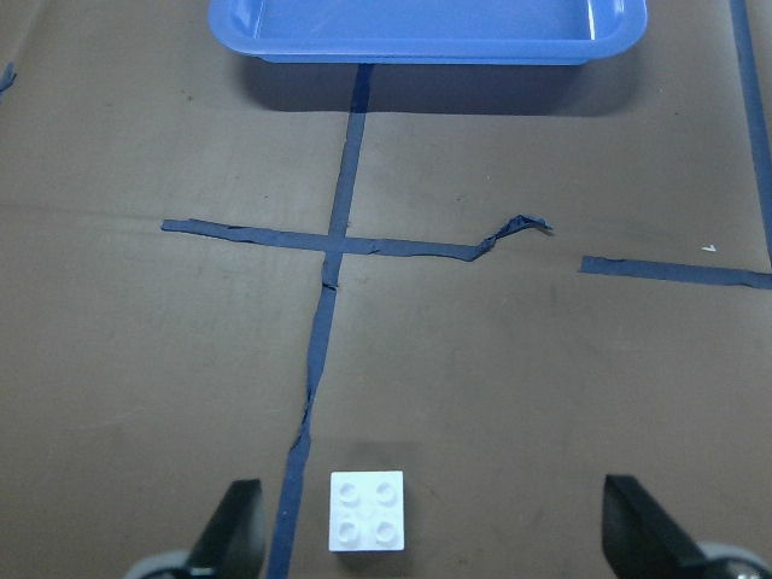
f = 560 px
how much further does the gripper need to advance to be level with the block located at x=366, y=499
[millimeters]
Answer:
About 80 millimeters.
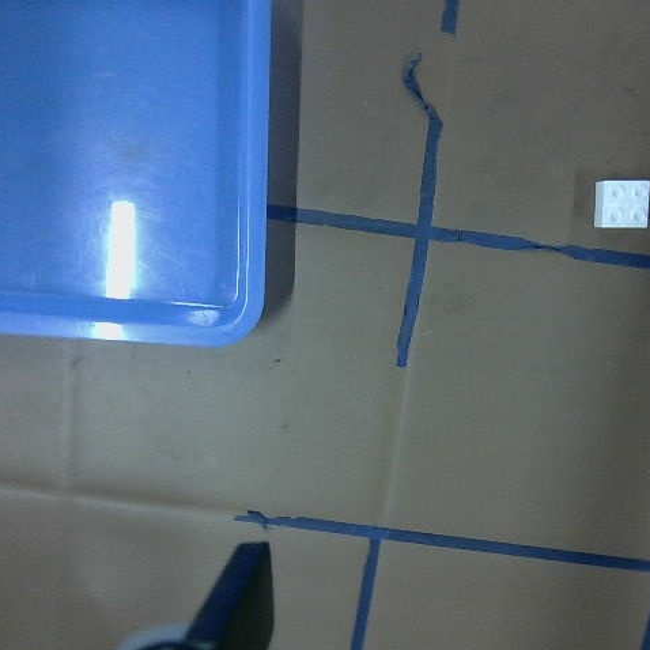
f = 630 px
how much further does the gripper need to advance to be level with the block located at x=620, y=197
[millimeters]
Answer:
About 282 millimeters.
